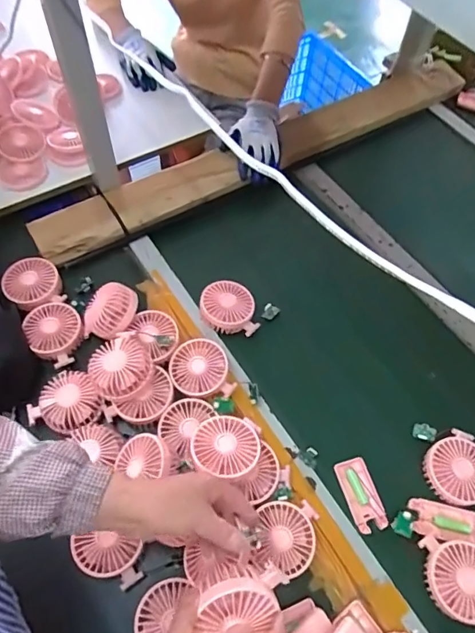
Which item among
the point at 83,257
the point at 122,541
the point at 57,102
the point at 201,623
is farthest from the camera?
the point at 57,102

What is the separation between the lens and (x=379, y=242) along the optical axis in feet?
2.901

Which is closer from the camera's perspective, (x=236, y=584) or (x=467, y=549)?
(x=236, y=584)

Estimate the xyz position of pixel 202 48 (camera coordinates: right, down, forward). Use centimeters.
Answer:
(-9.8, -75.5, 126.5)

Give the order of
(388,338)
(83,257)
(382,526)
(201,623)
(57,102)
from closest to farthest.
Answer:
(201,623) < (382,526) < (388,338) < (83,257) < (57,102)

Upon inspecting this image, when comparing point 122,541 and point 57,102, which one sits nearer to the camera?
point 122,541

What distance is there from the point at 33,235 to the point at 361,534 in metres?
0.710

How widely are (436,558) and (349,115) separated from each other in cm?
88.6

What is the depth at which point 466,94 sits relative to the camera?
3.858 feet

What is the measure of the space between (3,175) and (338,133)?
0.711 metres

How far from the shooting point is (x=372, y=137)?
3.406 feet

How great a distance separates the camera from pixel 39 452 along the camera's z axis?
38.2 cm

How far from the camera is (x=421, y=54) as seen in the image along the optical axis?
3.718ft

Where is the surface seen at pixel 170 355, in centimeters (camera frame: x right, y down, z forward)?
(-10.6, 6.2, 70.9)

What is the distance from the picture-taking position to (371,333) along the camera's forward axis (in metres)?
0.750

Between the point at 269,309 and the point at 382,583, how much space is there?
43.2cm

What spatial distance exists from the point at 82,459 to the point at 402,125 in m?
1.025

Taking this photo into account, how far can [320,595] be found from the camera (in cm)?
58.4

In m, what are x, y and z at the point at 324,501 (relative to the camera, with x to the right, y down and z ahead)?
(0.122, 0.259, 0.627)

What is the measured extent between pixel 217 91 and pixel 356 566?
133.8 cm

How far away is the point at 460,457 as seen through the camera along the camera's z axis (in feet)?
2.076

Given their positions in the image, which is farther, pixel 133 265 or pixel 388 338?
pixel 133 265

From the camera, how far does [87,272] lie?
82.0 cm
